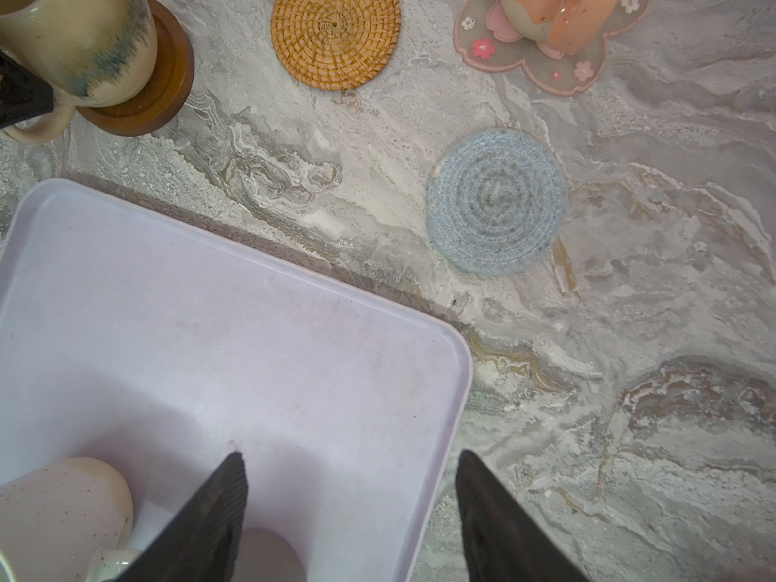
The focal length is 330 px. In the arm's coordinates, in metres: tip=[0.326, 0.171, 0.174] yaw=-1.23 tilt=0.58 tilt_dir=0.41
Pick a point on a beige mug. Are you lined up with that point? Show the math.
Beige mug: at (82, 44)
Spot straight below the gripper: (356, 380)
Gap right in the image ~ -0.166 m
Gap up in the image ~ 0.195 m
Image right, in the arm's axes = (cos(yaw), sin(yaw)) = (cos(-1.23), sin(-1.23)) = (0.334, -0.942)
Image up, in the arm's axes = (-sin(yaw), cos(yaw)) = (0.942, 0.334)
Move = gap right * image right + gap up * image up = -0.166 * (0.334, -0.942) + 0.195 * (0.942, 0.334) = (0.128, 0.222) m
Goal = tip + move = (0.326, 0.171) + (0.128, 0.222) = (0.454, 0.393) m
Length of the move = sqrt(0.128**2 + 0.222**2) = 0.256 m
Lined up (within 0.02 m)? 0.256 >= 0.02, so no
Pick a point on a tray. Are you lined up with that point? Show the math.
Tray: at (182, 301)
Spot straight below the gripper: (356, 380)
Gap right in the image ~ -0.142 m
Gap up in the image ~ 0.056 m
Image right, in the arm's axes = (cos(yaw), sin(yaw)) = (cos(-1.23), sin(-1.23)) = (0.334, -0.942)
Image up, in the arm's axes = (-sin(yaw), cos(yaw)) = (0.942, 0.334)
Move = gap right * image right + gap up * image up = -0.142 * (0.334, -0.942) + 0.056 * (0.942, 0.334) = (0.005, 0.152) m
Goal = tip + move = (0.326, 0.171) + (0.005, 0.152) = (0.331, 0.323) m
Length of the move = sqrt(0.005**2 + 0.152**2) = 0.152 m
Lined up (within 0.02 m)? 0.152 >= 0.02, so no
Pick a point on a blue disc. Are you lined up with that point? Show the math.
Blue disc: at (497, 202)
Spot straight below the gripper: (356, 380)
Gap right in the image ~ 0.108 m
Gap up in the image ~ 0.128 m
Image right, in the arm's axes = (cos(yaw), sin(yaw)) = (cos(-1.23), sin(-1.23)) = (0.334, -0.942)
Image up, in the arm's axes = (-sin(yaw), cos(yaw)) = (0.942, 0.334)
Move = gap right * image right + gap up * image up = 0.108 * (0.334, -0.942) + 0.128 * (0.942, 0.334) = (0.157, -0.059) m
Goal = tip + move = (0.326, 0.171) + (0.157, -0.059) = (0.483, 0.112) m
Length of the move = sqrt(0.157**2 + (-0.059)**2) = 0.168 m
Lined up (within 0.02 m)? 0.168 >= 0.02, so no
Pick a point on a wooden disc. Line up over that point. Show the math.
Wooden disc: at (167, 86)
Spot straight below the gripper: (356, 380)
Gap right in the image ~ -0.156 m
Gap up in the image ~ 0.220 m
Image right, in the arm's axes = (cos(yaw), sin(yaw)) = (cos(-1.23), sin(-1.23)) = (0.334, -0.942)
Image up, in the arm's axes = (-sin(yaw), cos(yaw)) = (0.942, 0.334)
Move = gap right * image right + gap up * image up = -0.156 * (0.334, -0.942) + 0.220 * (0.942, 0.334) = (0.155, 0.220) m
Goal = tip + move = (0.326, 0.171) + (0.155, 0.220) = (0.481, 0.391) m
Length of the move = sqrt(0.155**2 + 0.220**2) = 0.269 m
Already lined up (within 0.02 m)? 0.269 >= 0.02, so no
